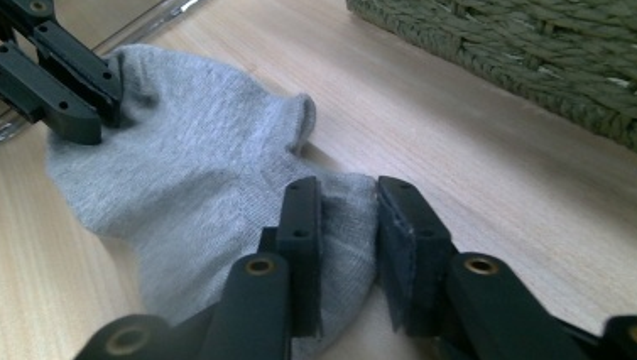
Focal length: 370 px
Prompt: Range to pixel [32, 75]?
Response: 5.0in.

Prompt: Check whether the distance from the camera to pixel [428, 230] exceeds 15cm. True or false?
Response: False.

